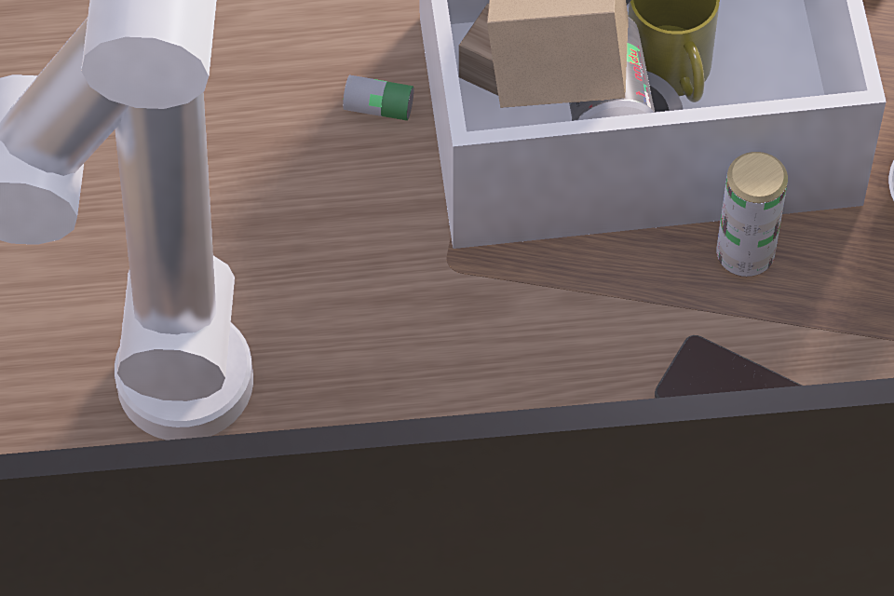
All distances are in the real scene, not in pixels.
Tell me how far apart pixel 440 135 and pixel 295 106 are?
0.154m

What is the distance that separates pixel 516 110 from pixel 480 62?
5.9cm

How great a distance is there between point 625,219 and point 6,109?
651 millimetres

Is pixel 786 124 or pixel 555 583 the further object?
pixel 786 124

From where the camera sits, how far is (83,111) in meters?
2.271

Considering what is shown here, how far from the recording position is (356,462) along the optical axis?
2.169 metres

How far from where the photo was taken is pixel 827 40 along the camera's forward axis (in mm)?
2814

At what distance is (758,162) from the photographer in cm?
266.2

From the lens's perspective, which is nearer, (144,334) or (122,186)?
(122,186)

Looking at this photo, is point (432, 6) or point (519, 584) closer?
point (519, 584)

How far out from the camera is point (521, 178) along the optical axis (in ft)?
8.811

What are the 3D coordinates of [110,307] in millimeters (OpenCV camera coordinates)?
(-304, 9, 2745)

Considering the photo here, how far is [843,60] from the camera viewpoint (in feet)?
9.023

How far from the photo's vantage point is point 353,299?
108.22 inches

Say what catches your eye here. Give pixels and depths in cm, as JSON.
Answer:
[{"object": "mug", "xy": [677, 41], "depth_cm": 277.6}, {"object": "can", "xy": [751, 213], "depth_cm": 266.2}]

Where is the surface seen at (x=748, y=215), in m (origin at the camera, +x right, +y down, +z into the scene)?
(0.264, -0.072, 2.666)

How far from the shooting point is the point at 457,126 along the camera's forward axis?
8.657ft

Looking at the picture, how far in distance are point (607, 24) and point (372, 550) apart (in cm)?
56.2
